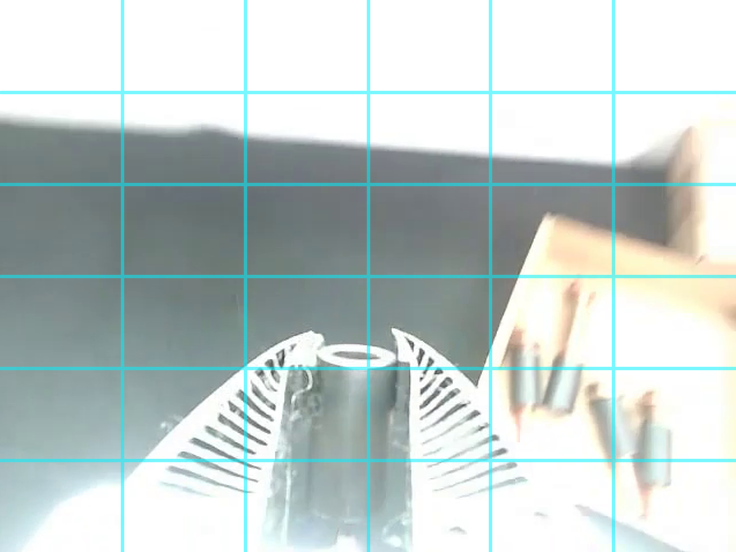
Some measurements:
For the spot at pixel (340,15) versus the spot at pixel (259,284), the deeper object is the spot at pixel (259,284).
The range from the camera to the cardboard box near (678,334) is 345 millimetres.
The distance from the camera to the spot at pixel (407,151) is 468 millimetres.
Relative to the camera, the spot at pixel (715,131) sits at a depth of 359 millimetres.
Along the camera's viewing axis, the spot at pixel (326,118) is 462 millimetres out.
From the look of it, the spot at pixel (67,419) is 407 millimetres from the camera.
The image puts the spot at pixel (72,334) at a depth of 444 millimetres.
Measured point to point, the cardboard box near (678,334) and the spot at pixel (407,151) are 255 millimetres apart.
